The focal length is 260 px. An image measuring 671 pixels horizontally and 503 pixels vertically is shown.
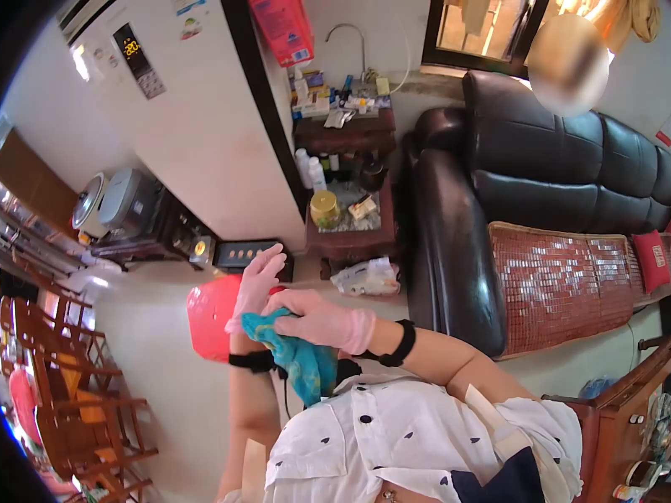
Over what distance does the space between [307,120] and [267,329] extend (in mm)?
731

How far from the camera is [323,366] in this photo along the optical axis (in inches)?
14.11

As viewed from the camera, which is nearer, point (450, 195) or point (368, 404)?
point (368, 404)

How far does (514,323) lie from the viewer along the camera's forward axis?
820 millimetres

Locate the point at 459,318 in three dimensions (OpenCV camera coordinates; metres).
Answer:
(0.352, 0.193, 0.665)

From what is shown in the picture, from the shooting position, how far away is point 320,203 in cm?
85.4

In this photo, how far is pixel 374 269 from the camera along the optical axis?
108.3cm

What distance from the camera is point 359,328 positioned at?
0.32 meters

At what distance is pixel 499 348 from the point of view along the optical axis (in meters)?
0.66

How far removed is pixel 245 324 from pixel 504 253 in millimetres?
1022

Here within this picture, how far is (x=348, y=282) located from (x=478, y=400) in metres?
0.89

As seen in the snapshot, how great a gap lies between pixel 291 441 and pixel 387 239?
2.546 ft

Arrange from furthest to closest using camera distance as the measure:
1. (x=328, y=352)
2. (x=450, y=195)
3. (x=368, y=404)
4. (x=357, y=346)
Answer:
1. (x=450, y=195)
2. (x=328, y=352)
3. (x=357, y=346)
4. (x=368, y=404)

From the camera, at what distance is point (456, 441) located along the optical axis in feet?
0.56

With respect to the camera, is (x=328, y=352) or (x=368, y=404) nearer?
(x=368, y=404)

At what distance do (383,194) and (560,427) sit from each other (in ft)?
3.10

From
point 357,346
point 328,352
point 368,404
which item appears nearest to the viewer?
point 368,404

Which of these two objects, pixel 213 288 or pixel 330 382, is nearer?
pixel 330 382

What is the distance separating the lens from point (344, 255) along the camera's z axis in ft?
3.19

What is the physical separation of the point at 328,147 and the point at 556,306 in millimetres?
1156

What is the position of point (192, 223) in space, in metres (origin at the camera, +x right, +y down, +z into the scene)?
(-0.765, -0.148, 1.218)

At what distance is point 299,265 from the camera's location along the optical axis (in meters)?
1.37

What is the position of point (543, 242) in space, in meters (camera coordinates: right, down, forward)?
(0.949, -0.045, 0.907)
